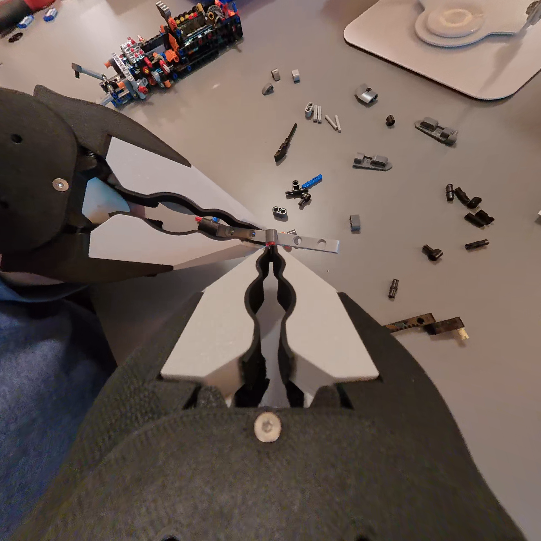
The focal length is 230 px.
Of the spot at column 120, row 28 and the spot at column 66, row 139, which one is farther from the camera? -> the spot at column 120, row 28
Distance from camera: which is greater, the spot at column 478, row 288 or the spot at column 308, row 377? -> the spot at column 478, row 288
Could you estimate how far the spot at column 467, row 192 is from the camera? I need it in centimetres. A rough figure will do. -> 21 centimeters
